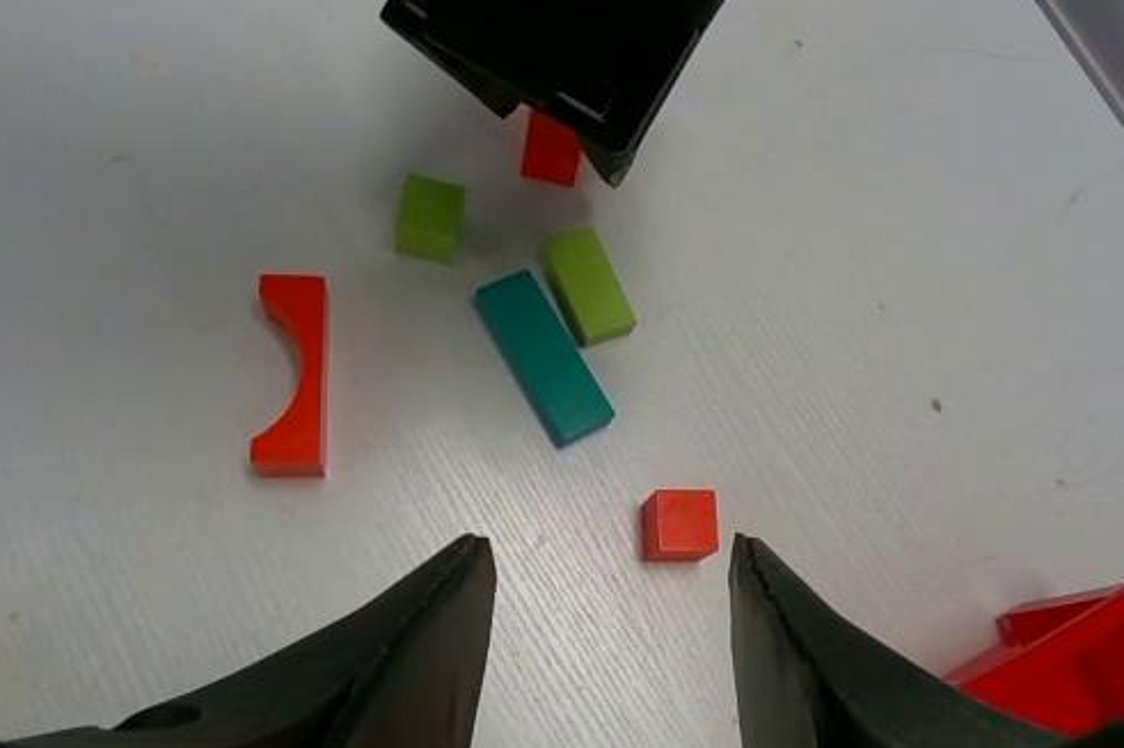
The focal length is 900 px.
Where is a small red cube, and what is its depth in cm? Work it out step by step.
Pixel: (681, 515)
Opposite edges: (642, 526), (717, 526)
Span in pixels = 717 − 642 = 75 px
Physical span ≈ 3.0 cm
Depth = focal length × physical span / span in pixels = 900 × 3.0 / 75 = 36.0 cm
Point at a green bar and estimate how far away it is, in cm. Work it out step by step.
Pixel: (584, 284)
Opposite edges: (559, 233), (611, 337)
Span in pixels = √((611 − 559)² + (337 − 233)²) = 116 px
Physical span ≈ 5.3 cm
Depth = focal length × physical span / span in pixels = 900 × 5.3 / 116 = 41.1 cm
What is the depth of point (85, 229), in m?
0.36
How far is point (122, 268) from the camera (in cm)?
35.5
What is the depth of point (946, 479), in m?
0.42
